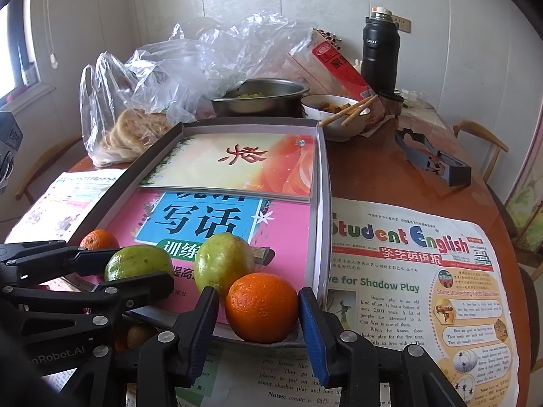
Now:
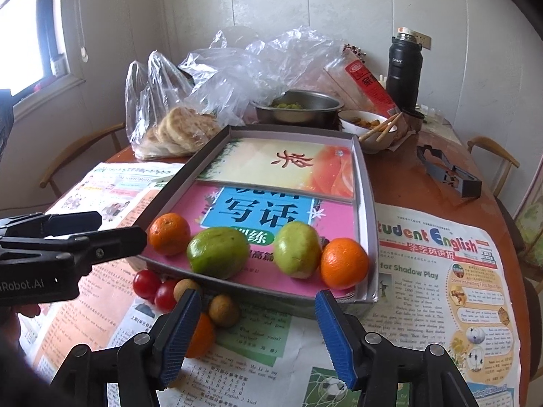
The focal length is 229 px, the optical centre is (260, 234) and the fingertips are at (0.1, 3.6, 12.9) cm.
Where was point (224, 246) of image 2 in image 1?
[136, 270]
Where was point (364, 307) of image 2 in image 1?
[298, 351]
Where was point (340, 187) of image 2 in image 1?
[295, 183]
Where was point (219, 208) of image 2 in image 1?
[155, 218]
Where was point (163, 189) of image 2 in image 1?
[99, 201]
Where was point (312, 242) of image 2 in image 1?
[236, 261]
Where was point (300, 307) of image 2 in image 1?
[231, 340]
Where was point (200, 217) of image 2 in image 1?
[136, 230]
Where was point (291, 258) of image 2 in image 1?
[208, 282]
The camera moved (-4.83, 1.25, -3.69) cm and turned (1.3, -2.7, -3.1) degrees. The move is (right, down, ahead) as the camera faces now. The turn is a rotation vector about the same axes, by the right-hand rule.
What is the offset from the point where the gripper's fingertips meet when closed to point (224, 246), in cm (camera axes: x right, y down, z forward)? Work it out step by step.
Same point in image 1: (136, 270)
Lens distortion: too large to triangulate
Estimated depth ~ 17.3 cm
Right of the camera = (x - centre x) * depth / focal length = (224 - 260) * 17.3 / 229 = -2.7 cm
Down from the camera = (y - centre y) * depth / focal length = (246 - 234) * 17.3 / 229 = 0.9 cm
From the fingertips = (right, down, depth) - fingertips = (-2.7, 0.9, 17.3) - (0.1, 3.6, 12.9) = (-2.8, -2.7, 4.4) cm
Between the fingers? no
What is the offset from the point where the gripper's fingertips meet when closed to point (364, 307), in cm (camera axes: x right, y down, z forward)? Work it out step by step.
Same point in image 1: (298, 351)
Lens distortion: too large to triangulate
Estimated depth ~ 13.8 cm
Right of the camera ~ 7.0 cm
Down from the camera ~ 5.0 cm
From the fingertips = (right, down, depth) - fingertips = (7.0, 5.0, 13.8) - (0.1, 3.6, 12.9) = (6.9, 1.4, 0.9) cm
Between the fingers? no
